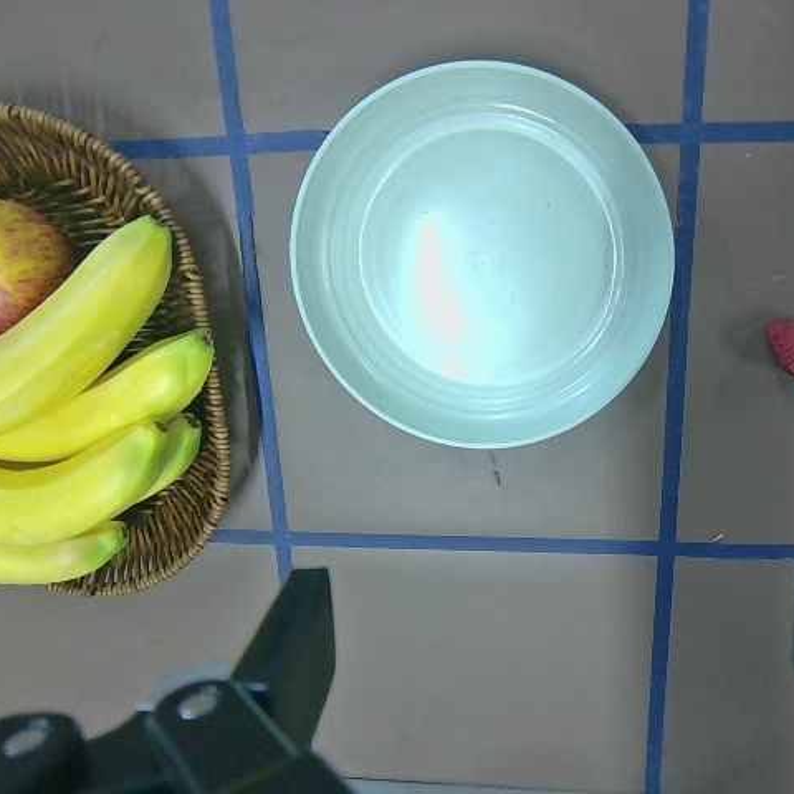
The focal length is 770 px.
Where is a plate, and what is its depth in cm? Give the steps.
Position in the image: (482, 243)
Edge pixels: (481, 62), (481, 447)
Span in the image = 447 - 62 = 385 px
Actual span: about 19.7 cm
Distance from the camera = focal length * actual span / span in the image = 770 * 19.7 / 385 = 39.4 cm
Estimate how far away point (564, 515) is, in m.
0.466
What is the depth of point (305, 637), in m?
0.124
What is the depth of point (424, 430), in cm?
42.8
